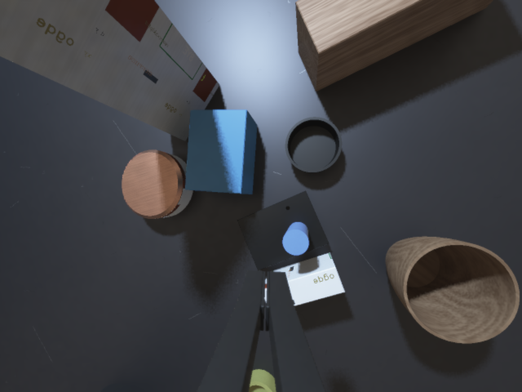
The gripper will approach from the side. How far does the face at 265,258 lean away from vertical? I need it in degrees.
Approx. 90 deg
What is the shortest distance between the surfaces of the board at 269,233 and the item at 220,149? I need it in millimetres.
Approx. 23 millimetres
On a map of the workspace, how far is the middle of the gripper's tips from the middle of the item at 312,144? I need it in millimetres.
Approx. 102 millimetres
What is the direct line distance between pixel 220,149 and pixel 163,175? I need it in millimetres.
Approx. 84 millimetres
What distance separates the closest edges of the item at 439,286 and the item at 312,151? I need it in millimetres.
Approx. 102 millimetres
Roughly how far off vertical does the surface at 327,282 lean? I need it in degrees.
Approx. 90 deg
